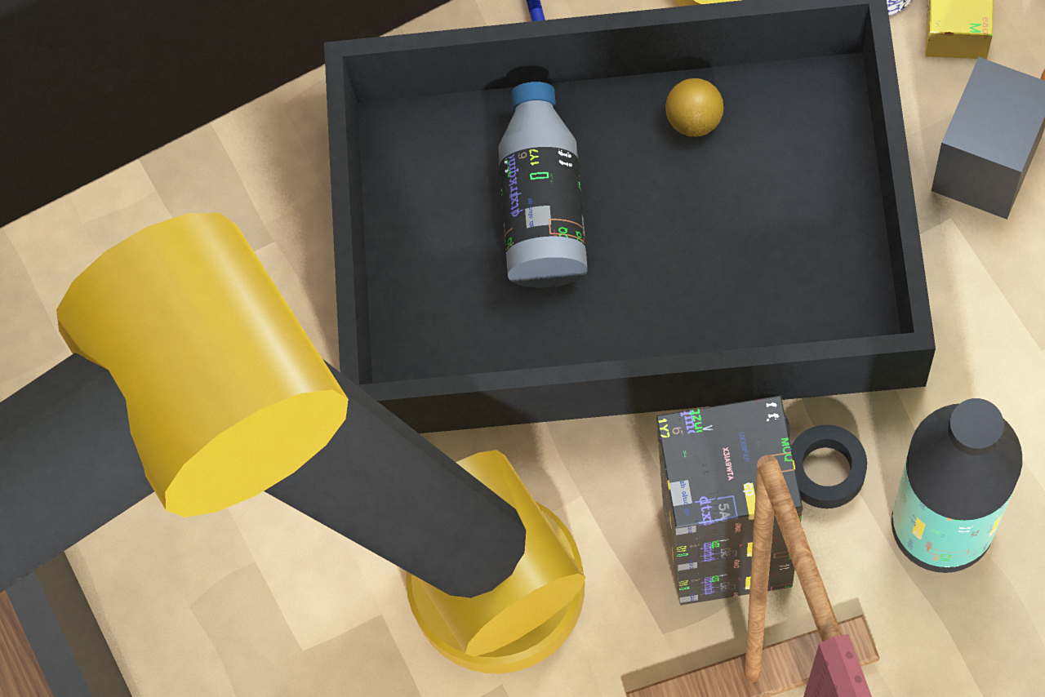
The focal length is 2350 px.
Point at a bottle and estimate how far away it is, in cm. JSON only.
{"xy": [955, 486], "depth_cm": 136.7}
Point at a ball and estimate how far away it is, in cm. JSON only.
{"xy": [694, 107], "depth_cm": 159.8}
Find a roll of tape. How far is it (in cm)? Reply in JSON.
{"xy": [840, 444], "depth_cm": 153.6}
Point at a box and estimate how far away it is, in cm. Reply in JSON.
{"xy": [722, 495], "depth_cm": 135.0}
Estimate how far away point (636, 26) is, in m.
1.584
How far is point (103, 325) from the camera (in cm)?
95.3
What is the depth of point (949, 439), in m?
1.352
